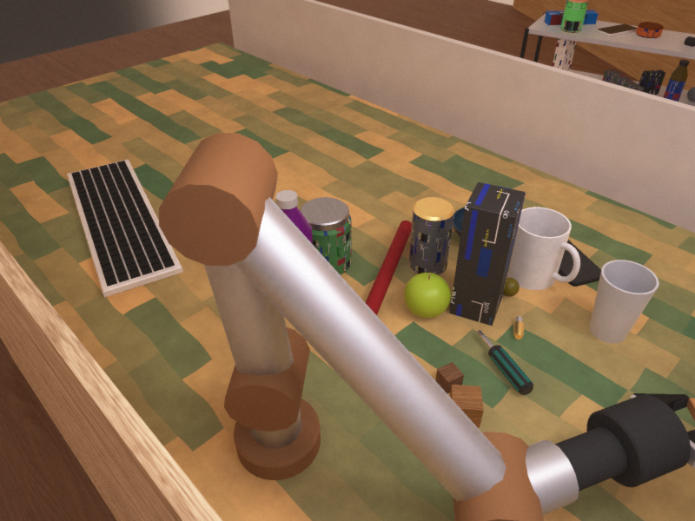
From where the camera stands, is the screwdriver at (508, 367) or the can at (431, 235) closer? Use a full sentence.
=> Comparing the screwdriver at (508, 367) with the can at (431, 235), the nearer to the camera is the screwdriver.
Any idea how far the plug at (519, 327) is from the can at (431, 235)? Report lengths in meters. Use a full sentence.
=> The straight-line distance between the plug at (519, 327) and the can at (431, 235) is 0.193 m.
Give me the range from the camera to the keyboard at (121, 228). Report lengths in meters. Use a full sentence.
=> Judging by eye, the keyboard at (121, 228) is 1.030 m from the camera.
